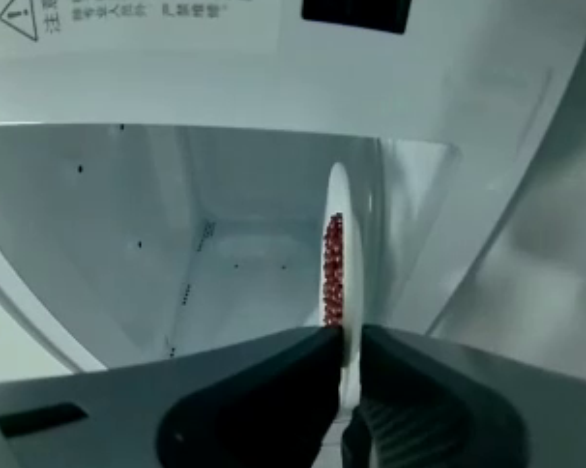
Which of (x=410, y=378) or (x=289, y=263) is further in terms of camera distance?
(x=289, y=263)

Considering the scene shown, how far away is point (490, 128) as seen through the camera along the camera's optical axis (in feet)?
0.212

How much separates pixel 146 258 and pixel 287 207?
20.2cm

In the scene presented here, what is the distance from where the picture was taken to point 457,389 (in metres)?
0.061

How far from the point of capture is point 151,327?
0.930 feet

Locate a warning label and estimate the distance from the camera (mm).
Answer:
(136, 6), 48 mm

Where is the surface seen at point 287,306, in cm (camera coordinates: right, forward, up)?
(-0.9, 37.8, -9.2)

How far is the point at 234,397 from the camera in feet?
0.214

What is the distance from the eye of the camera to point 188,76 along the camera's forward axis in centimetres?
6.0

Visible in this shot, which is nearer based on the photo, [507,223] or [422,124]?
[422,124]

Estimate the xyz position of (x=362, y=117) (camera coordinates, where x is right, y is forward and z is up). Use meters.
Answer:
(0.016, 0.066, 0.028)

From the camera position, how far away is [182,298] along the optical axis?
354 millimetres

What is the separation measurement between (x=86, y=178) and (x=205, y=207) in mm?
227

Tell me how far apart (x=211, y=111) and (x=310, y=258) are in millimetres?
361

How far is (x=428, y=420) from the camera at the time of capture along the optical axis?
0.069 meters

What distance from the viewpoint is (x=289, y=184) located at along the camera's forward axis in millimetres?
398

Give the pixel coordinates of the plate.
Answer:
[343, 258]

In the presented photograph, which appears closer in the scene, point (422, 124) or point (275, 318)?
point (422, 124)

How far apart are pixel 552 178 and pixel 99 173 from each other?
0.285 meters
